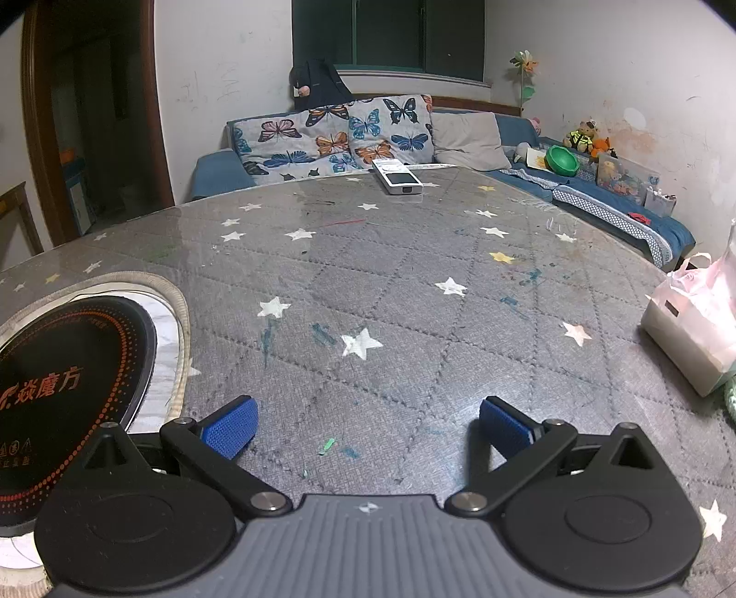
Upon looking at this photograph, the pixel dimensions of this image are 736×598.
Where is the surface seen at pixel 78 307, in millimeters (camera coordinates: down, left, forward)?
(-10, 269, 238)

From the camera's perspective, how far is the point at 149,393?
167 millimetres

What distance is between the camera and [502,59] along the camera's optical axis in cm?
238.1

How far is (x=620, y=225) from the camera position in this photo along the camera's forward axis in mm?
1342

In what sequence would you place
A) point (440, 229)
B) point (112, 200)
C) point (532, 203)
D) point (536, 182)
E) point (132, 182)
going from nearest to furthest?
point (440, 229) → point (532, 203) → point (536, 182) → point (132, 182) → point (112, 200)

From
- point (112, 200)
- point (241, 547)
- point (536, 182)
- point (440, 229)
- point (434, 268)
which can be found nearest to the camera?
point (241, 547)

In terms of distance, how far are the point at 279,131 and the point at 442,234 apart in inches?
61.64

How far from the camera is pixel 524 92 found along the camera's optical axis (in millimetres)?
2346

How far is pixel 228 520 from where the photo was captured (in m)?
0.048

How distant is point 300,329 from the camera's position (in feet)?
0.676

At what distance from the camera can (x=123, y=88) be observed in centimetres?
233.9

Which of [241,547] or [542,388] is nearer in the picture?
[241,547]

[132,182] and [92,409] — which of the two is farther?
[132,182]

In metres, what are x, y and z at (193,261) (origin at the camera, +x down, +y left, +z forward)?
(-0.052, 0.159, 0.286)

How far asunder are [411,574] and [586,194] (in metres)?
2.158

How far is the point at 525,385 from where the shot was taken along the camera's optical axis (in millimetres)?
166

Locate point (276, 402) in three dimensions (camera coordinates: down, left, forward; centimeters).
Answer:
(4.1, 4.4, 16.1)

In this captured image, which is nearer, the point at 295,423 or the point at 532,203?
the point at 295,423

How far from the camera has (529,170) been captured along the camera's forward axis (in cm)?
195.6

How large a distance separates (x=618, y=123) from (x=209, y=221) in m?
2.739

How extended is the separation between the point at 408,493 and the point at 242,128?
1.820 meters

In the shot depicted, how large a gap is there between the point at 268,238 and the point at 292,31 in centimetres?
193.7

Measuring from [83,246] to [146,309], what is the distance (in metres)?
0.262
